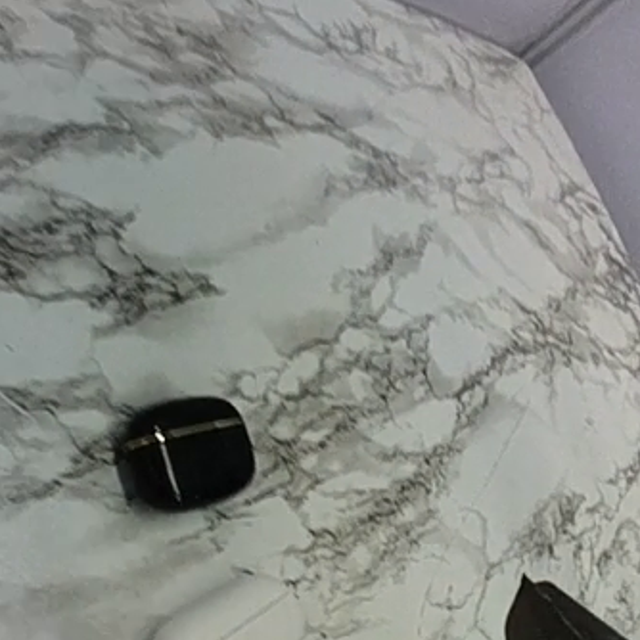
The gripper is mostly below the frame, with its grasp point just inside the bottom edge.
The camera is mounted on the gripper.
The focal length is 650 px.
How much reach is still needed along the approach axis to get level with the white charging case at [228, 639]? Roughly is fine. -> The white charging case at [228, 639]: 8 centimetres.
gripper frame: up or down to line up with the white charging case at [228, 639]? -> Go down.
